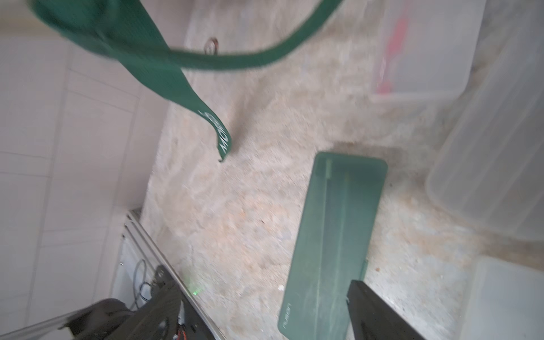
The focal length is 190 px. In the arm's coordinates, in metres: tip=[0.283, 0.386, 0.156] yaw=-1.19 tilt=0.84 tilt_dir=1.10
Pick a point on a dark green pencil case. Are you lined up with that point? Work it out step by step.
Dark green pencil case: at (332, 241)
Where the gripper would land if lowered straight down: (339, 243)
Gap right in the picture ~ -0.006 m
Gap up in the picture ~ 0.001 m
Picture right, in the arm's axes = (cos(yaw), sin(yaw)) = (cos(-1.19), sin(-1.19)) = (0.372, -0.928)
Picture up, in the arm's axes = (-sin(yaw), cos(yaw)) = (0.928, 0.372)
Move = gap right * picture right + gap up * picture up = -0.006 * (0.372, -0.928) + 0.001 * (0.928, 0.372) = (-0.001, 0.006) m
New position = tip + move = (0.283, 0.386) + (-0.001, 0.006) = (0.282, 0.392) m
Distance to move = sqrt((-0.001)**2 + 0.006**2) = 0.006 m
Lined up (within 0.02 m)? 0.006 < 0.02, so yes
